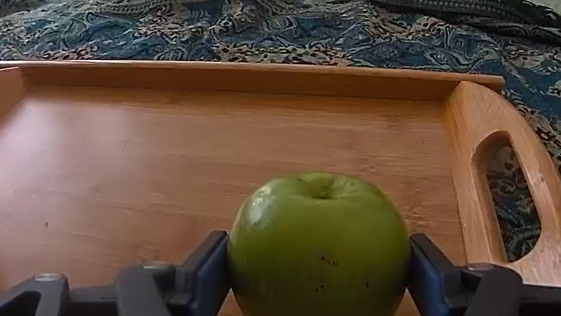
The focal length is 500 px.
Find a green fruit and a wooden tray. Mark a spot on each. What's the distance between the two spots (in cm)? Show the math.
Green fruit: at (319, 252), depth: about 11.3 cm
Wooden tray: at (84, 167), depth: about 24.8 cm
Difference in the image plane: about 12.7 cm
Depth difference = 24.8 - 11.3 = 13.5 cm
Straight-line distance = sqrt(difference in the image plane^2 + depth difference^2) = sqrt(12.7^2 + 13.5^2) = 18.5 cm
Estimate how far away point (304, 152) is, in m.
0.261
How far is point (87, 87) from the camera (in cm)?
33.5
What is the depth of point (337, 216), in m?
0.117
